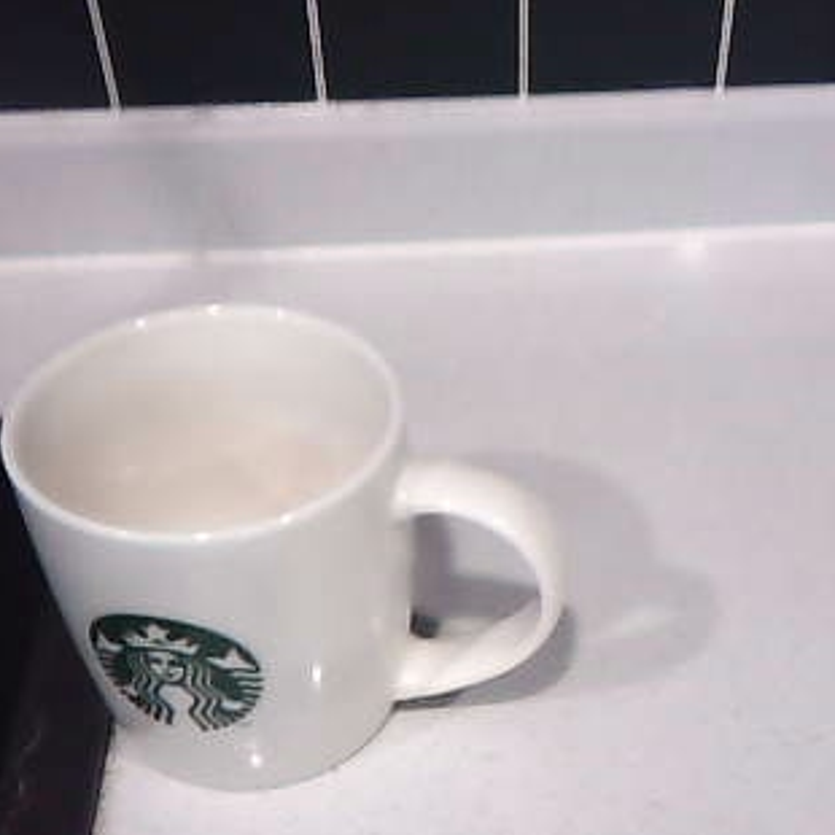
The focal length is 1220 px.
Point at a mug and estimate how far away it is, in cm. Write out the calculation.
Position in the image: (219, 491)
Endpoints: (180, 310), (381, 722)
Size in the image = √((381 − 180)² + (722 − 310)²) = 458 px
True size ≈ 11.2 cm
Depth = focal length × true size / size in the image = 1220 × 11.2 / 458 = 29.8 cm
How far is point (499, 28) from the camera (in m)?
0.46
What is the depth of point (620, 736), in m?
0.32
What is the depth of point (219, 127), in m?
0.46
